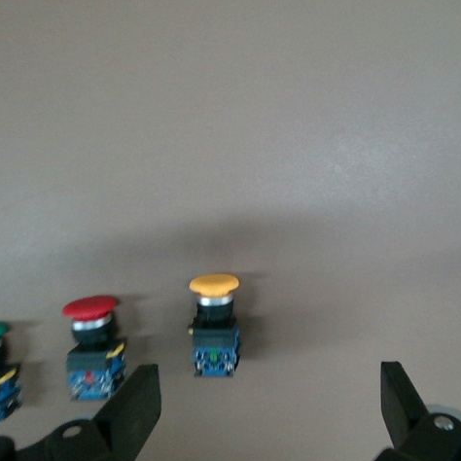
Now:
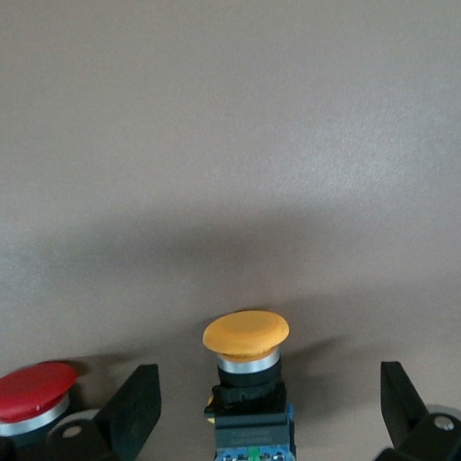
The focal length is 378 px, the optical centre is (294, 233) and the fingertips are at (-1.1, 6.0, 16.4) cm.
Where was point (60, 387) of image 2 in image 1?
[108, 308]
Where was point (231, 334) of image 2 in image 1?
[205, 283]
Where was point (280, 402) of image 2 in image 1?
[230, 323]
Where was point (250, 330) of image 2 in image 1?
[216, 282]
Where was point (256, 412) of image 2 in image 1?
[216, 328]
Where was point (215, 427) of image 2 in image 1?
[193, 336]
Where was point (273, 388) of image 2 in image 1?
[227, 316]
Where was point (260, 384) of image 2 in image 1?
[219, 313]
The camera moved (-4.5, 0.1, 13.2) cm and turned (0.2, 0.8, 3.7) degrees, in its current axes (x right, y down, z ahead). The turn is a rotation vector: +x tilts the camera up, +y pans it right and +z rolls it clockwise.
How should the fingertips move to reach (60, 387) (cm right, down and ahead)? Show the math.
Same point in image 1: (108, 308)
Lens distortion: small
Corrected for the turn = (108, 308) rotated by (-0.2, -0.8, -3.7) degrees = (107, 322)
Shift in y = 322 − 387 = -65 px
Pixels from centre = 322 − 233 = 89 px
Depth = (focal length × move down − pixels from centre × move ahead) ÷ shift = (378 × 0.1 − 89 × 13.2) ÷ (-65) = (37.8 − 1174.8) ÷ (-65) = -1137 ÷ (-65) = 17.5 cm
Right of the camera ≈ -11.0 cm
Down from the camera ≈ 7.2 cm
Offset = (right, down, depth) − fingertips = (-11.0, 7.2, 17.5) − (-1.1, 6.0, 16.4) = (-9.9, 1.2, 1.1) cm
Between the fingers? no
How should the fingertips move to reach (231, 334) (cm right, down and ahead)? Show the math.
Same point in image 1: (205, 283)
Lens distortion: small
Corrected for the turn = (205, 283) rotated by (-0.2, -0.8, -3.7) degrees = (203, 290)
Shift in y = 290 − 334 = -44 px
Pixels from centre = 290 − 233 = 57 px
Depth = (focal length × move down − pixels from centre × move ahead) ÷ shift = (378 × 0.1 − 57 × 13.2) ÷ (-44) = (37.8 − 752.4) ÷ (-44) = -714.6 ÷ (-44) = 16.2 cm
Right of the camera = (x − centre x) × depth ÷ focal length = (231 − 294) × 16.2 ÷ 378 = -2.7 cm
Down from the camera = (y − centre y) × depth ÷ focal length = (334 − 233) × 16.2 ÷ 378 = 4.3 cm
Offset = (right, down, depth) − fingertips = (-2.7, 4.3, 16.2) − (-1.1, 6.0, 16.4) = (-1.6, -1.7, -0.2) cm
Between the fingers? maybe
